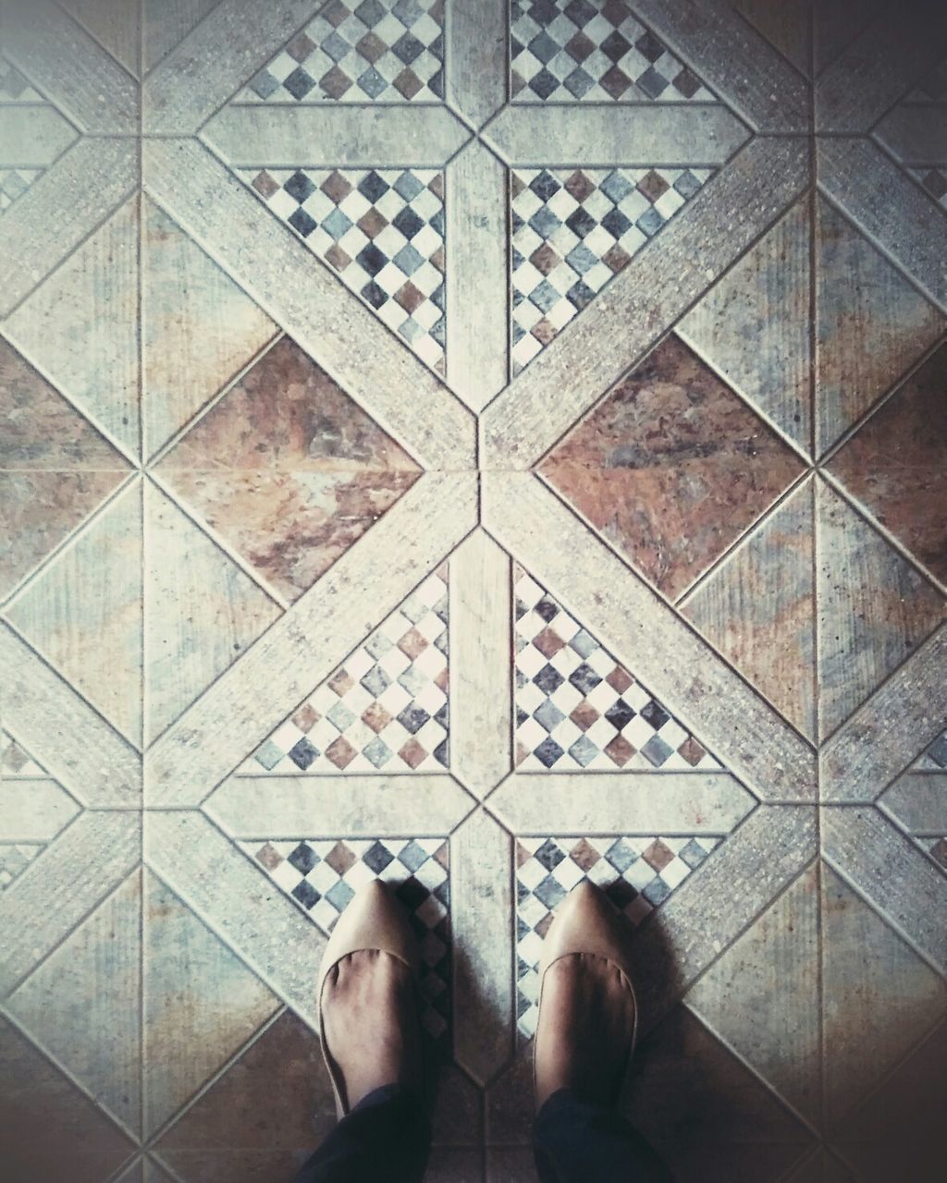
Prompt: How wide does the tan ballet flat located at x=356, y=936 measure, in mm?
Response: 77 millimetres

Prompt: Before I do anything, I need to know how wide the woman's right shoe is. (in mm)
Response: 71 millimetres

